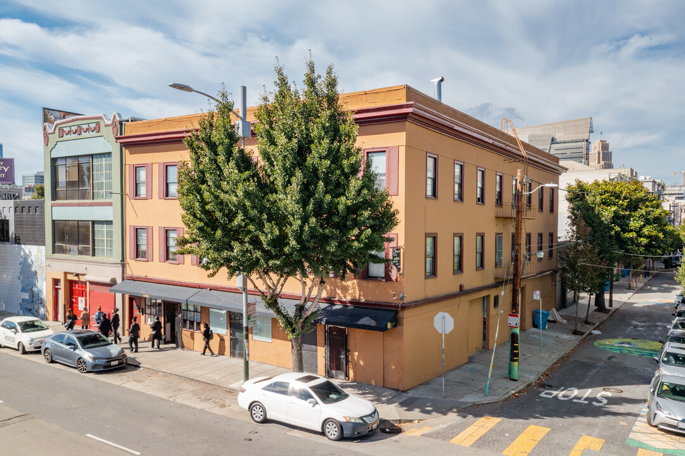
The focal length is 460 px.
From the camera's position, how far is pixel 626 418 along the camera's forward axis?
1458cm

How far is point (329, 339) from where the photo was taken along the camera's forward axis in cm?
1852

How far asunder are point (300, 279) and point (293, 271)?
133 cm

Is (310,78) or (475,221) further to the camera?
(475,221)

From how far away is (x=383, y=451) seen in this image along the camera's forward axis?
11711 mm

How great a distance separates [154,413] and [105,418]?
137 cm

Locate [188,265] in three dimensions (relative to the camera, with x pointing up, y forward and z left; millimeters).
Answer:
(-1892, 22875, 7725)

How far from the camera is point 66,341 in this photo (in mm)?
19609

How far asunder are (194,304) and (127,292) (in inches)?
191

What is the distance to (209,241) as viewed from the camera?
14.5m

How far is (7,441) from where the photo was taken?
11.9 m

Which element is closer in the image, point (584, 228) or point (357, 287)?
point (357, 287)

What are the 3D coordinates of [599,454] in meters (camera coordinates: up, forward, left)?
(-5.88, 11.84, -6.68)

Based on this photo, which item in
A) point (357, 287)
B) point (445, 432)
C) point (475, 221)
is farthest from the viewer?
point (475, 221)

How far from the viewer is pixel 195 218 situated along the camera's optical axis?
49.0 feet

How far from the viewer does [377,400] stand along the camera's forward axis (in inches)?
622

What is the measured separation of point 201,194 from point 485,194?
14.3 m

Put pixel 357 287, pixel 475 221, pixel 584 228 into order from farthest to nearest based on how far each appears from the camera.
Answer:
pixel 584 228 > pixel 475 221 > pixel 357 287

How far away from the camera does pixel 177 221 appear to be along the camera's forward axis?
75.4 ft

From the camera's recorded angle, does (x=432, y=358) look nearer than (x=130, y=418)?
No

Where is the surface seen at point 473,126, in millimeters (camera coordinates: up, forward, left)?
(4900, 21969, -6320)

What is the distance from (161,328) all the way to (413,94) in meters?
16.6

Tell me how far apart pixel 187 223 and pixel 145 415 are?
20.1 feet
